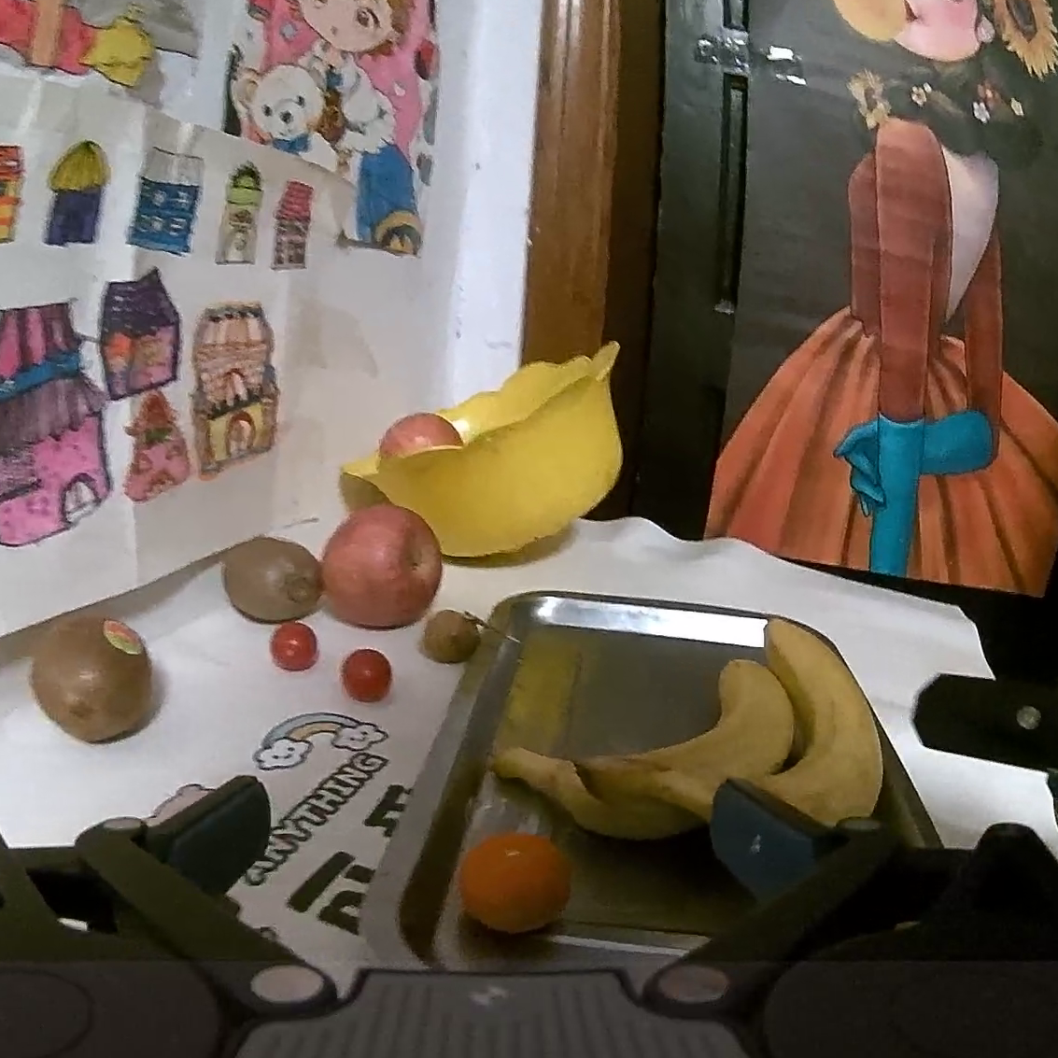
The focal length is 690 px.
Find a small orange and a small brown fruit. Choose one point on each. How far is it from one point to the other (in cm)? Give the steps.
Small orange: at (515, 881), depth ≈ 19.4 cm
Small brown fruit: at (450, 636), depth ≈ 36.2 cm
Offset in the image plane ≈ 7.3 cm
Depth offset = 36.2 − 19.4 = 16.8 cm
Straight-line distance = √(offset in the image plane² + depth offset²) = √(7.3² + 16.8²) = 18.3 cm
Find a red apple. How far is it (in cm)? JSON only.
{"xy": [383, 566], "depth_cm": 37.3}
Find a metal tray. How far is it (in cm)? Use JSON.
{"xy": [635, 622], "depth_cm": 41.9}
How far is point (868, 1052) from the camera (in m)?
0.044
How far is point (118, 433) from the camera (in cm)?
31.0
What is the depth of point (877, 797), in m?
0.257
